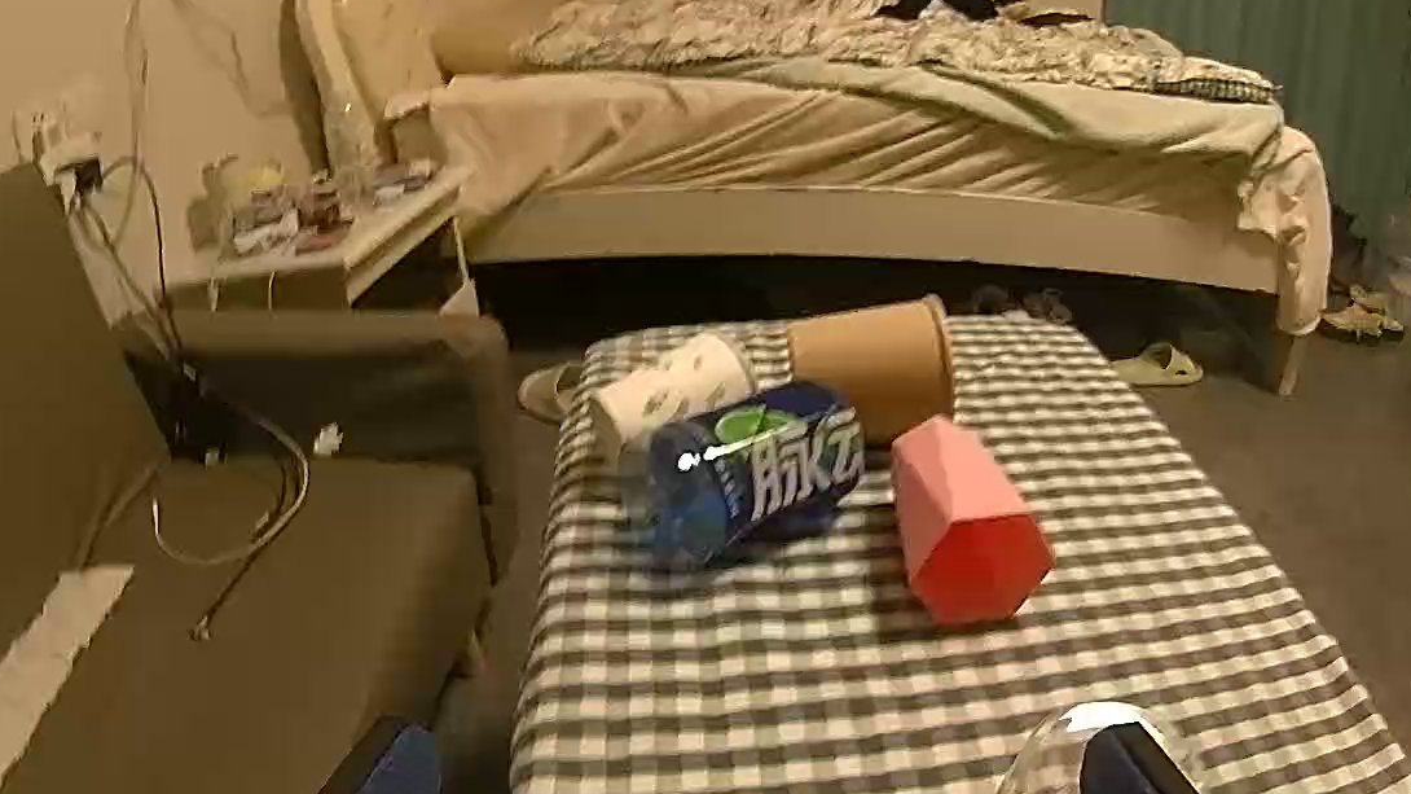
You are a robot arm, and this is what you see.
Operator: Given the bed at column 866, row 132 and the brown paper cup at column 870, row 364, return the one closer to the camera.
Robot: The brown paper cup
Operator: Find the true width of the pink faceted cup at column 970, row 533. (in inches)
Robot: 2.3 inches
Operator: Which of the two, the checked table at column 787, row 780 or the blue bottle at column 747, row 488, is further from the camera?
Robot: The blue bottle
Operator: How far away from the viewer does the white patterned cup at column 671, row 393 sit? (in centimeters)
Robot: 41.8 centimeters
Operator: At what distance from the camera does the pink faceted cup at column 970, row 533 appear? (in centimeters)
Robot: 33.0 centimeters
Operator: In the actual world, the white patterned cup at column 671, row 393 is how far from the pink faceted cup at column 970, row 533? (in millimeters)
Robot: 177 millimeters
